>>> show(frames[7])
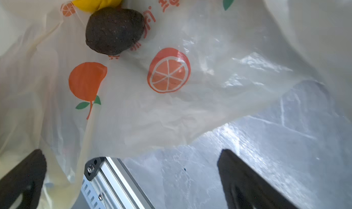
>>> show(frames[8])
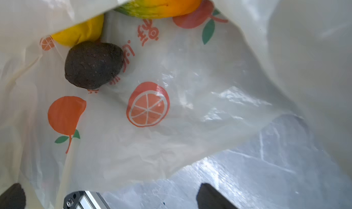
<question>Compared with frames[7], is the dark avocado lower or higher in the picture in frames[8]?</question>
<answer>lower</answer>
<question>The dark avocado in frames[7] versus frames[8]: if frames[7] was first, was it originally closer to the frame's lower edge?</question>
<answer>no</answer>
